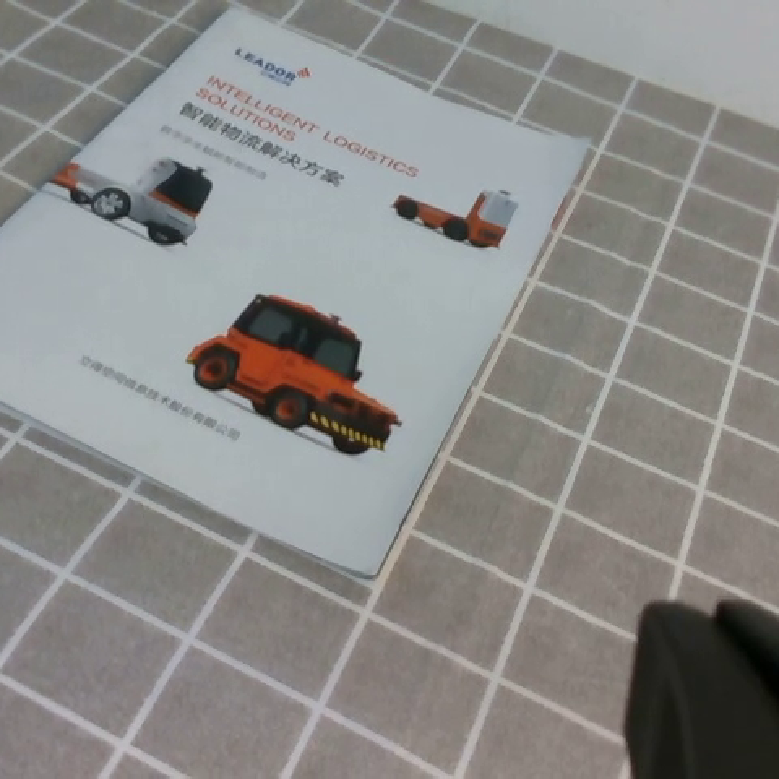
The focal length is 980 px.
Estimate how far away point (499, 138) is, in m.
0.528
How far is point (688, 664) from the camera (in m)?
0.098
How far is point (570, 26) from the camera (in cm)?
58.0
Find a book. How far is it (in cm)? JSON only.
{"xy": [250, 301], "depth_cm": 43.0}
